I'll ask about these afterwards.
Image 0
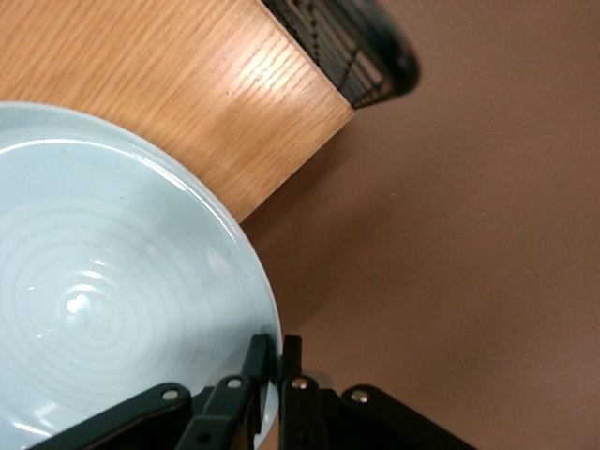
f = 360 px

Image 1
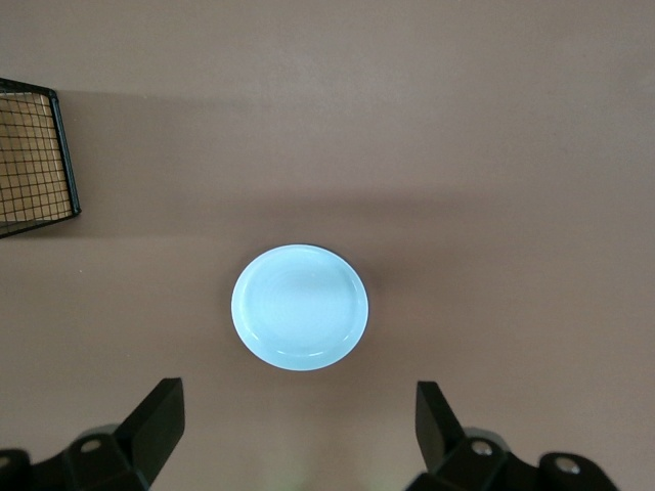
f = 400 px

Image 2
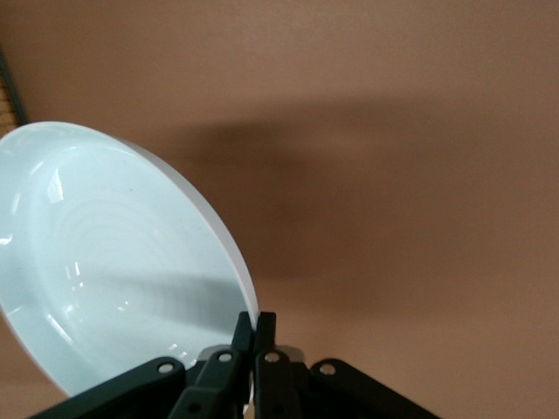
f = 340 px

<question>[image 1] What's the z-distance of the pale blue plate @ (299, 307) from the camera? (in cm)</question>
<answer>55.8 centimeters</answer>
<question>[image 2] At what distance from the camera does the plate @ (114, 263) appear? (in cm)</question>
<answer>20.5 centimeters</answer>
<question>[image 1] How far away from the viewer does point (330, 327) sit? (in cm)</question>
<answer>56.5 centimeters</answer>
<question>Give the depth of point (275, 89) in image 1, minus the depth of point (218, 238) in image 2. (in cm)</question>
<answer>32.6 centimeters</answer>
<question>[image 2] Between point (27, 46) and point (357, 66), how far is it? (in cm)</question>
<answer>34.3 centimeters</answer>
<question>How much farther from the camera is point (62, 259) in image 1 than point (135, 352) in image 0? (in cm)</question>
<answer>36.8 centimeters</answer>
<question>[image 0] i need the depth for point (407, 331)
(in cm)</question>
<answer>33.9 centimeters</answer>
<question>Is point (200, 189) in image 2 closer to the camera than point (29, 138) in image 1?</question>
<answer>Yes</answer>
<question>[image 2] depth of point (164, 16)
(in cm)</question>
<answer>32.9 centimeters</answer>
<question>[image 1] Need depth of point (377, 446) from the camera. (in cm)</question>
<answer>62.1 centimeters</answer>
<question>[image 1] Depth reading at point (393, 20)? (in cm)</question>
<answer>46.0 centimeters</answer>
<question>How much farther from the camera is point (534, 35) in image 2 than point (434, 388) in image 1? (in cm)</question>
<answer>17.5 centimeters</answer>
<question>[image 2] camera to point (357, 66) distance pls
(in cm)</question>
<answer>33.4 centimeters</answer>
